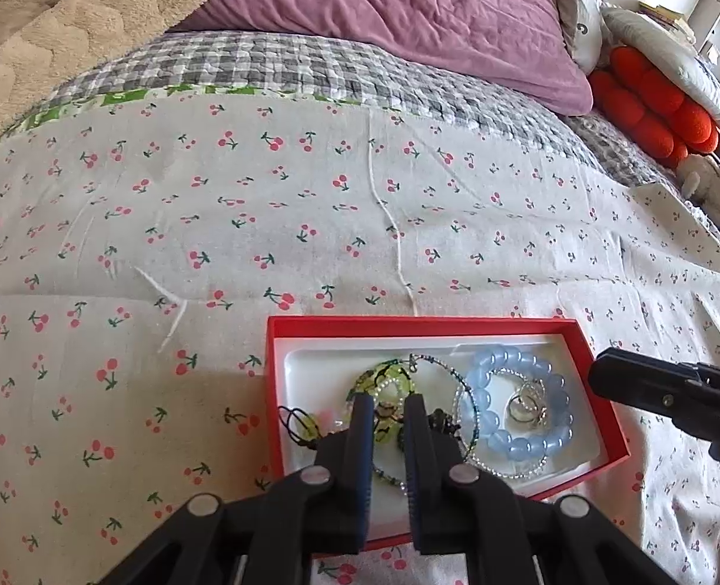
**Question:** Q: distance between pixel 234,56 and pixel 460,125, in metres?
**Answer:** ~0.248 metres

**Question:** Who's closer to the camera, pixel 162,414 or pixel 234,56?
**Answer:** pixel 162,414

**Question:** Measure how far pixel 353,107 and pixel 464,339 are from each other. (in metres)
**Answer:** ~0.222 metres

**Question:** Taking depth into account, what's the distance between pixel 162,414 and pixel 449,331, in metres?
**Answer:** ~0.143 metres

**Question:** How far from the camera would you say pixel 460,125 is, in metres?
**Answer:** ~0.352 metres

**Question:** I need to know which of pixel 230,320 and pixel 353,107 is farther from the camera.
**Answer:** pixel 353,107

